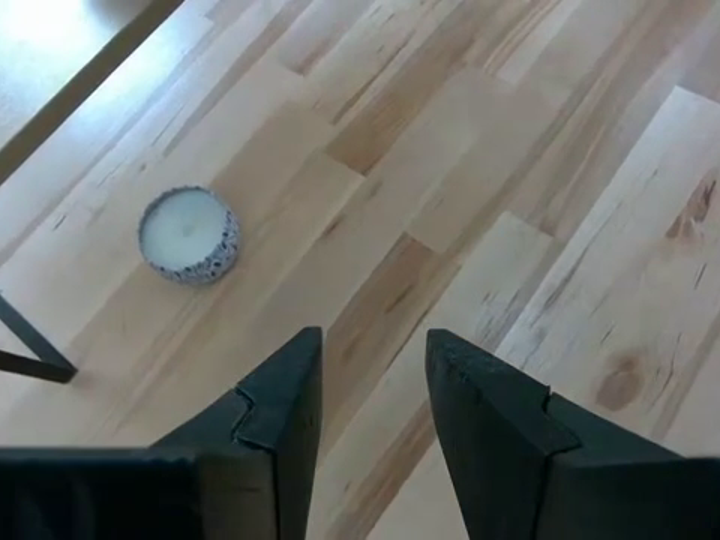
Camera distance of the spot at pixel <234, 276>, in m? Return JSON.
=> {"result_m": 0.320}
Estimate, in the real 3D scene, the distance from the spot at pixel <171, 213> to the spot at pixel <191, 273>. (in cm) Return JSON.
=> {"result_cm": 4.2}
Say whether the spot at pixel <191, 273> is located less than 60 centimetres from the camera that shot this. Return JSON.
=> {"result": true}
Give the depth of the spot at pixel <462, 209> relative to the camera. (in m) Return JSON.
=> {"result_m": 0.324}
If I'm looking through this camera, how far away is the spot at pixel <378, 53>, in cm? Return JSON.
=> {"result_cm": 37.2}
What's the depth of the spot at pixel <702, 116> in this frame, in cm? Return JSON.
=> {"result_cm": 33.3}
